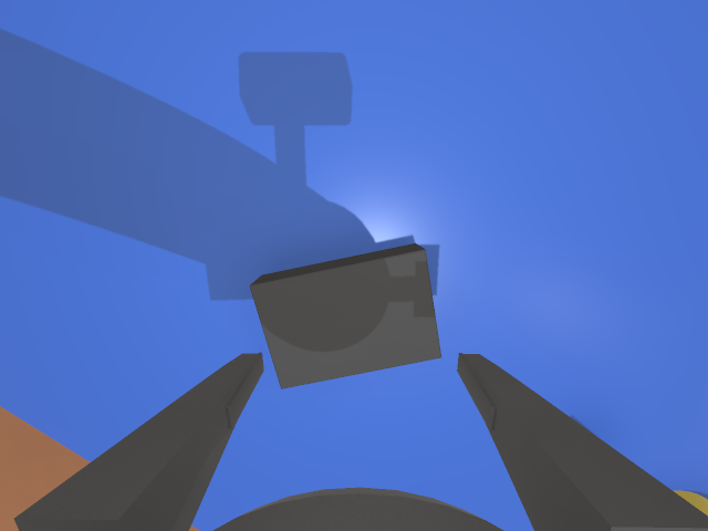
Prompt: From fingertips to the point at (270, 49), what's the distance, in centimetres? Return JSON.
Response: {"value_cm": 17.8}

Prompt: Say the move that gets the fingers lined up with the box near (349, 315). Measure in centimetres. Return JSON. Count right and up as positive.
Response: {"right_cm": -0.7, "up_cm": 0.4}

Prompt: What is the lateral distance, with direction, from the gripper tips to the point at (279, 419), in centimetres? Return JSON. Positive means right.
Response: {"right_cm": -6.2}

